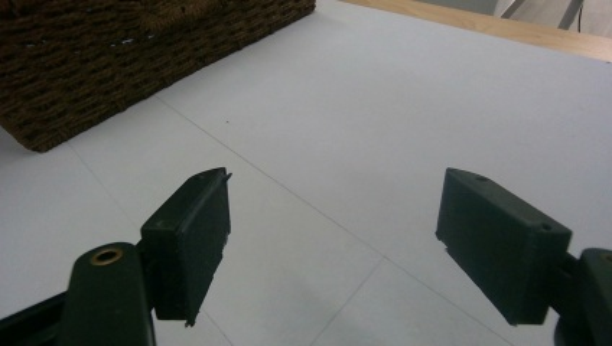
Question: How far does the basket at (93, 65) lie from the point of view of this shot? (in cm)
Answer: 28.1 centimeters.

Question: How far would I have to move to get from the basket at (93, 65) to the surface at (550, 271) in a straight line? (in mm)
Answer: 346 millimeters.

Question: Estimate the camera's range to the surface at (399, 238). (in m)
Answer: 0.196 meters.

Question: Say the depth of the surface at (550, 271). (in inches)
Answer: 2.7 inches.

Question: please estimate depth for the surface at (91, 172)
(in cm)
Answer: 26.2 centimeters.

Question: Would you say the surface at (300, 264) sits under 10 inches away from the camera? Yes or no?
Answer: Yes.

